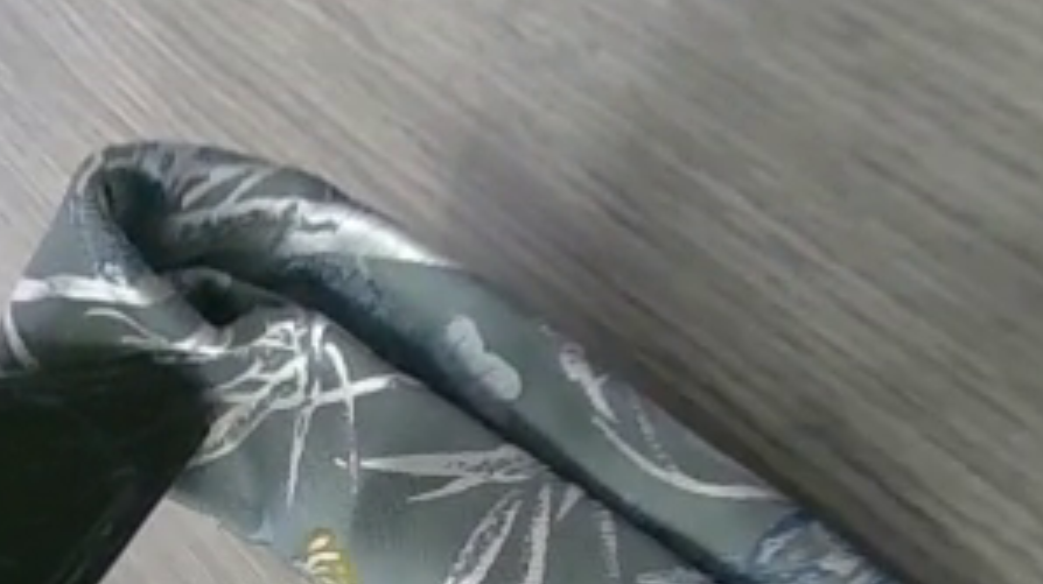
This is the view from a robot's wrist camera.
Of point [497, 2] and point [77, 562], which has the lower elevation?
point [497, 2]
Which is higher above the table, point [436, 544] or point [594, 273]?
point [436, 544]
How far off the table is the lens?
11.0 cm
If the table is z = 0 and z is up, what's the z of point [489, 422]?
1.8 cm
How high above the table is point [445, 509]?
2.5 cm
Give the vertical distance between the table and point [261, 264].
3.1 cm
